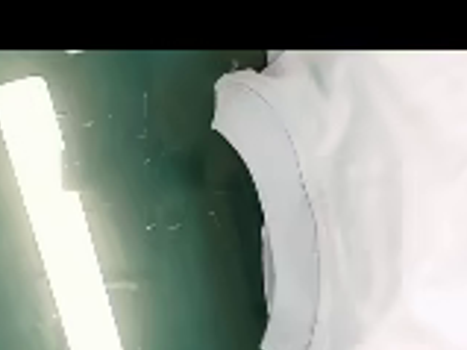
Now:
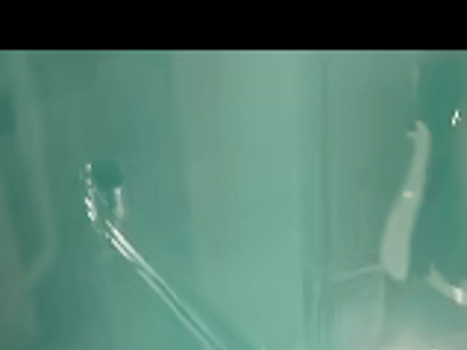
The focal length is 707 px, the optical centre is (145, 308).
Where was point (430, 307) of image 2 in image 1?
out of view
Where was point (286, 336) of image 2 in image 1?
out of view
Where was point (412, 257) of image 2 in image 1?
out of view
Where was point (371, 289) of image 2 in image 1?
out of view
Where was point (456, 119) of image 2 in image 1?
out of view
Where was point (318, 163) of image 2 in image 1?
out of view
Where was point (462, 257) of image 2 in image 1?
out of view
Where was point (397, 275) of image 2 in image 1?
out of view
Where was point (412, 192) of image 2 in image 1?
out of view
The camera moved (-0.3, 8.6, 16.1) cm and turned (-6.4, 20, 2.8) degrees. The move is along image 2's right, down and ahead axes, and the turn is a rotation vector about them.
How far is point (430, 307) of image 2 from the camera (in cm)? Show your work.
Match in image 1: out of view, so can't triangulate
Depth ~ 39.3 cm
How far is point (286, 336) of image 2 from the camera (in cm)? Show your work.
Match in image 1: out of view, so can't triangulate
Depth ~ 36.8 cm
